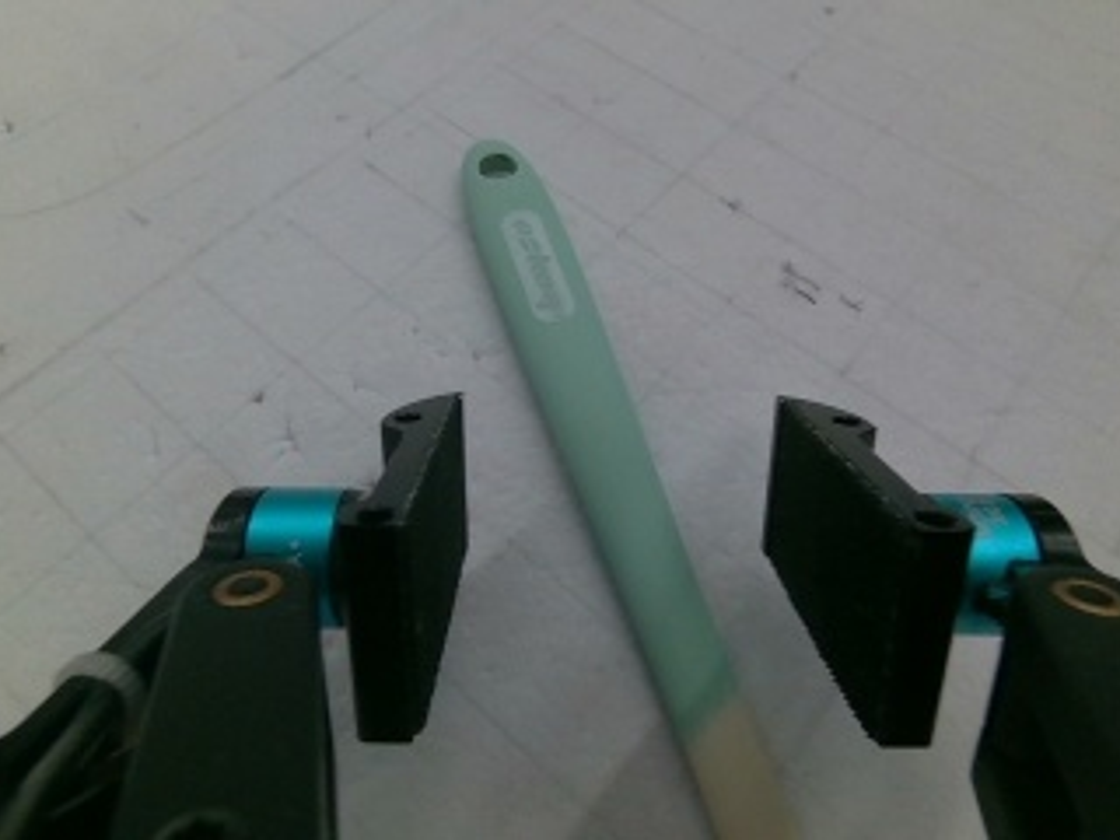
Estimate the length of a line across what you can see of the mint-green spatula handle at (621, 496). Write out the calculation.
Actual span: about 1.2 cm
Edges: (583, 511), (658, 482)
Span in the image = sqrt((658 - 583)^2 + (511 - 482)^2) = 80 px
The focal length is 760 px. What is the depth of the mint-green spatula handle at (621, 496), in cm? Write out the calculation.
Distance from the camera = focal length * actual span / span in the image = 760 * 1.2 / 80 = 11.4 cm
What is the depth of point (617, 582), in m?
0.11
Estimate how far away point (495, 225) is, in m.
0.14
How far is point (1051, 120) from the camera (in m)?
0.16
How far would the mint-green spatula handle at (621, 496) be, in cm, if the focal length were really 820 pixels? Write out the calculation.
Distance from the camera = focal length * actual span / span in the image = 820 * 1.2 / 80 = 12.3 cm
